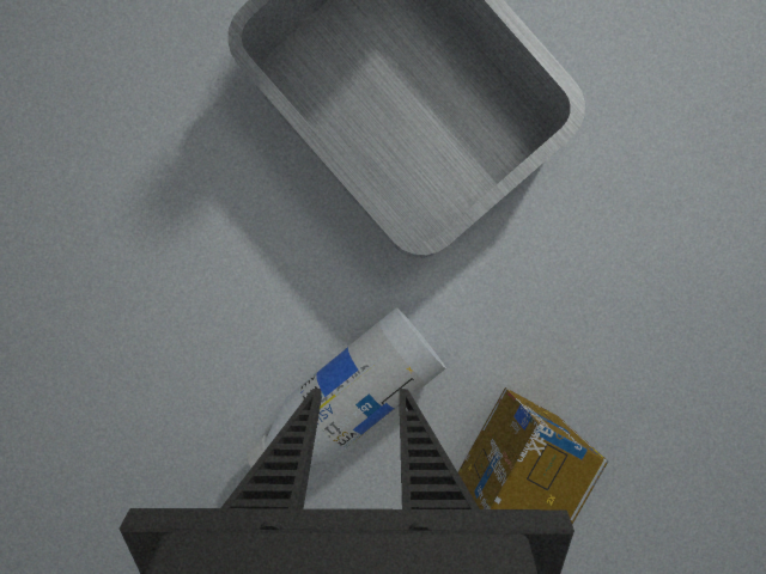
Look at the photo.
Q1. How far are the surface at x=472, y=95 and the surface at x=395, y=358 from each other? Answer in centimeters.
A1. 18.3

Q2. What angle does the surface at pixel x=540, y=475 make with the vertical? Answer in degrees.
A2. 90

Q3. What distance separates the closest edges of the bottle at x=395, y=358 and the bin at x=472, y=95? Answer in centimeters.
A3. 3.5

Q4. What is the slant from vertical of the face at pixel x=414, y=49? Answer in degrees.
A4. 90

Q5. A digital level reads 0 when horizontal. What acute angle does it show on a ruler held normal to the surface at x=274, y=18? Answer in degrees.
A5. 0

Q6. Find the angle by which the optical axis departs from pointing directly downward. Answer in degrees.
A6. 3

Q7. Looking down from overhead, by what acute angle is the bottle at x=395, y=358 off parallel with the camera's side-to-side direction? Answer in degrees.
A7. 39

